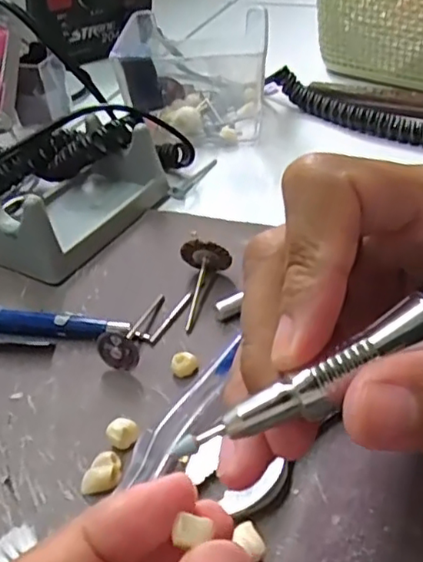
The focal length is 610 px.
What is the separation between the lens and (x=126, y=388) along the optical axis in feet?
0.802

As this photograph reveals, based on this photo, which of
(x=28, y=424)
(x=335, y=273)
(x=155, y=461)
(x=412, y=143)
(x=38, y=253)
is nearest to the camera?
(x=335, y=273)

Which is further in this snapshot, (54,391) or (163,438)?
(54,391)

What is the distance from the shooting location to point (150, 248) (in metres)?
0.317

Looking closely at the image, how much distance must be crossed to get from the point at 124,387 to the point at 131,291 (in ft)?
0.199

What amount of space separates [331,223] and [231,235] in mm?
185

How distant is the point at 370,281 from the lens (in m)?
0.169

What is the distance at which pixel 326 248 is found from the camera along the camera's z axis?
0.132 m

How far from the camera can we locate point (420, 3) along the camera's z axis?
39.1 centimetres

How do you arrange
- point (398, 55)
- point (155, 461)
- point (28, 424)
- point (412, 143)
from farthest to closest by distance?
point (398, 55), point (412, 143), point (28, 424), point (155, 461)

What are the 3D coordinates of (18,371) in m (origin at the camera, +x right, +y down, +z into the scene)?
(-0.079, 0.037, 0.256)

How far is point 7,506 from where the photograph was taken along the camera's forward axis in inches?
8.22

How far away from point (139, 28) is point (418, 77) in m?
0.204

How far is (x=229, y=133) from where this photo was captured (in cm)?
39.6

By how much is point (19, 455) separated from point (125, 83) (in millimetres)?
240

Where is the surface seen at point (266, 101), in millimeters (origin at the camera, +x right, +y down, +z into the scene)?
(42, -135, 454)

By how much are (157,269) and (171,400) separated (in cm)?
8.5

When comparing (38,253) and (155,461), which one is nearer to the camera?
(155,461)

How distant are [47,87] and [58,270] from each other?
6.91 inches

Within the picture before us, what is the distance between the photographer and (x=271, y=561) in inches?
7.30

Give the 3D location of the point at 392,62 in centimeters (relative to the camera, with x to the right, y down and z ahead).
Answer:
(13.1, -15.8, 42.8)

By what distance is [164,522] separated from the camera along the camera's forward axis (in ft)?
0.436

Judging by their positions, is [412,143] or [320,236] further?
[412,143]
